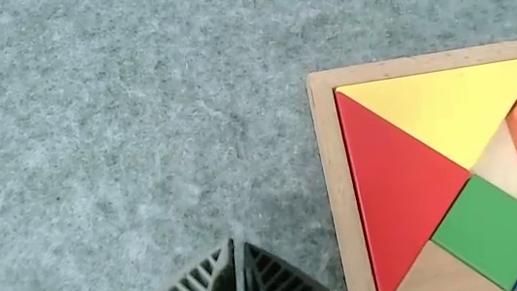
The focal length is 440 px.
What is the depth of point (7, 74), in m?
0.192
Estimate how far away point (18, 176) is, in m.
0.180
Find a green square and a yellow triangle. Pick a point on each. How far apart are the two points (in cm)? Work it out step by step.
Green square: pixel (489, 229), depth ≈ 17.2 cm
Yellow triangle: pixel (452, 110), depth ≈ 18.4 cm
Offset across the image ≈ 5.0 cm
Depth offset = 18.4 − 17.2 = 1.2 cm
Distance = √(offset across the image² + depth offset²) = √(5.0² + 1.2²) = 5.1 cm
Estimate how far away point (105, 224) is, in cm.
17.6
